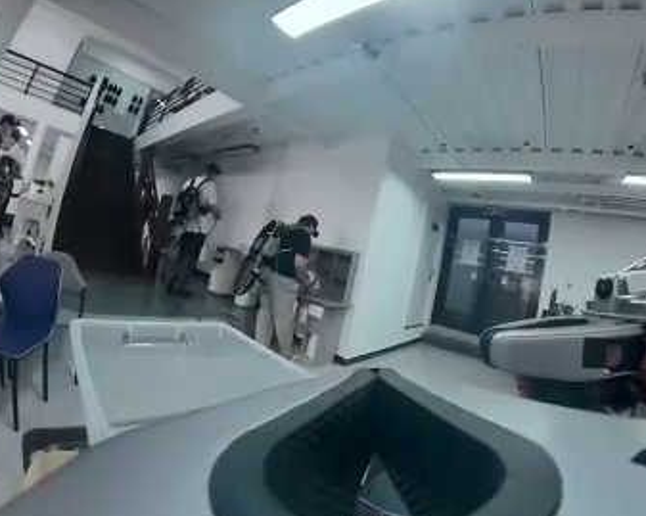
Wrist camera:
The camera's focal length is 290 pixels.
- camera-nearest of the surface at (215, 292) and the surface at (415, 79): surface at (415, 79)
- the surface at (480, 277) camera depth (m): 4.44
- direct distance the surface at (215, 292)–the surface at (480, 277) (m): 4.22
- the surface at (127, 288) distance to camera (m): 3.45
